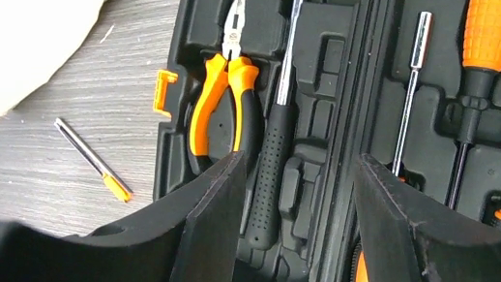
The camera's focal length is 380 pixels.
1. If the robot collected items in top-down order as shown in the photo, which of the orange-handled screwdriver seen at x=493, y=10 or the hammer seen at x=281, y=122 would be collected later?
the hammer
2. Starting at the orange-handled screwdriver seen at x=493, y=10 and applying the offset to the hammer seen at x=281, y=122 twice, on which side of the hammer seen at x=281, y=122 do you land, left or right?
left
3. If this photo were rotated 90 degrees counterclockwise, would the orange-handled screwdriver seen at x=493, y=10 be above or below the hammer seen at x=281, y=122?
above
4. Between saying the black tool case seen at x=334, y=64 is on the photo's right and saying it is on the photo's left, which is accurate, the second or the first?
the first
